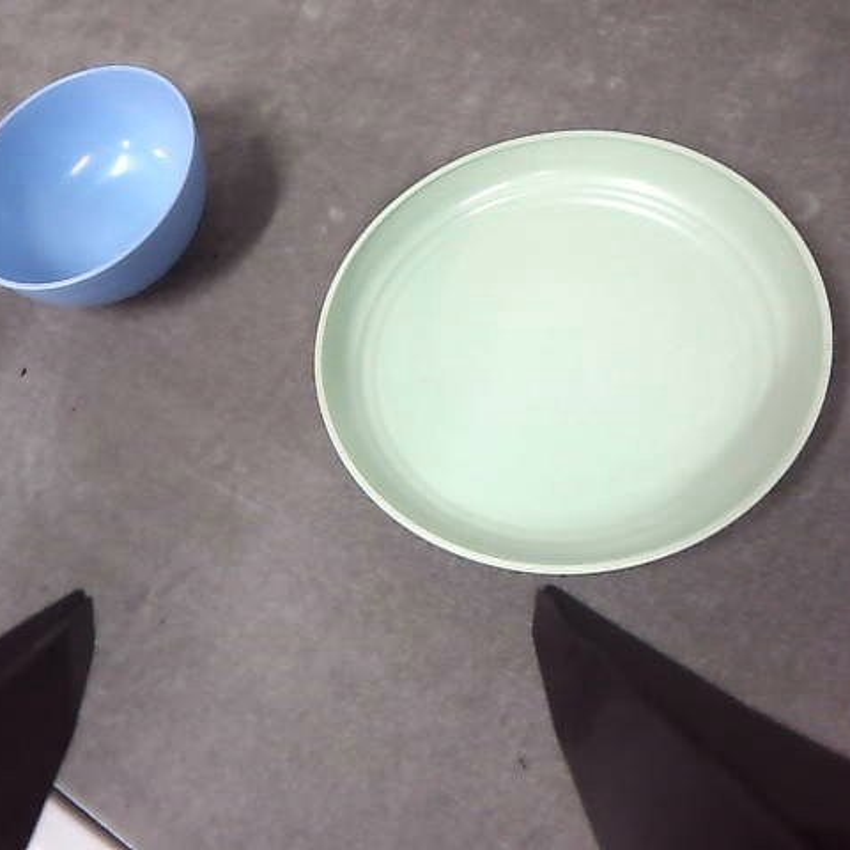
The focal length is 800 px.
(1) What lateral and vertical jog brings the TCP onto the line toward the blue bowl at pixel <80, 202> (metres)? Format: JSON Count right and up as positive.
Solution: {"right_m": -0.133, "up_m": 0.024}
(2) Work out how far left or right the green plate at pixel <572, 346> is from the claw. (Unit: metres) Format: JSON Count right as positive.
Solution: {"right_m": 0.112}
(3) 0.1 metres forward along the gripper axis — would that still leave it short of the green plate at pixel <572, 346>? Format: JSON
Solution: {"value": true}
